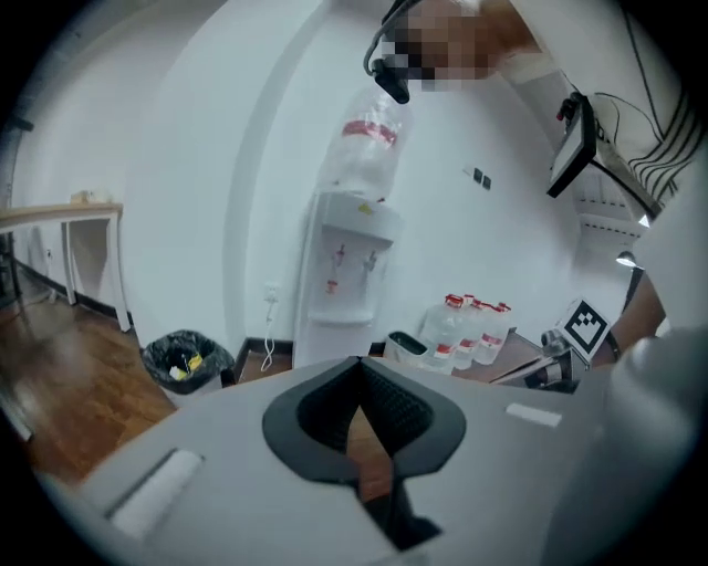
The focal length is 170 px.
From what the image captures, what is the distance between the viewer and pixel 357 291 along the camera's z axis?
0.593m

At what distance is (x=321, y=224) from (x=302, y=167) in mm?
428

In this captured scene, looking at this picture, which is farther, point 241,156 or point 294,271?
point 294,271

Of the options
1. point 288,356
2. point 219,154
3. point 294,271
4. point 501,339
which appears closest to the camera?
point 219,154

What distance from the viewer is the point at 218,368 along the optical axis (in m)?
0.418

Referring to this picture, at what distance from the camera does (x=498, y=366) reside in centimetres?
113.4

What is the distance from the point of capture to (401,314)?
103.4cm

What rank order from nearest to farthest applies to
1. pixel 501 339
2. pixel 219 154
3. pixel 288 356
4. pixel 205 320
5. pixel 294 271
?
pixel 219 154, pixel 205 320, pixel 294 271, pixel 288 356, pixel 501 339

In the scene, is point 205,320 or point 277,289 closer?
point 205,320

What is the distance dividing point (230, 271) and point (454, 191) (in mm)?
1267

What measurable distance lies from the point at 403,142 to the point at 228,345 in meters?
1.048

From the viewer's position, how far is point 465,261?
1.060m

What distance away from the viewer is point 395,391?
0.074 metres

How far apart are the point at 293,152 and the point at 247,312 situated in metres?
0.817

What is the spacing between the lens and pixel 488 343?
1097 millimetres

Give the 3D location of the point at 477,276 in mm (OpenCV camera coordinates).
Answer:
(956, -36, 1135)

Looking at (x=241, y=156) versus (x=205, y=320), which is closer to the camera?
(x=241, y=156)

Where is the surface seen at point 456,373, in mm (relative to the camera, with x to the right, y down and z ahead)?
(730, 661, 1006)

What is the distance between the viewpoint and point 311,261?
492mm

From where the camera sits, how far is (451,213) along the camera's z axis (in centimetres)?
93.0

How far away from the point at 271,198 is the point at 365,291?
22.97 inches

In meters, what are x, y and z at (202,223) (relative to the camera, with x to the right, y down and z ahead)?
(-0.493, -0.188, 0.416)

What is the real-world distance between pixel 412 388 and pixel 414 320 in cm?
109.4
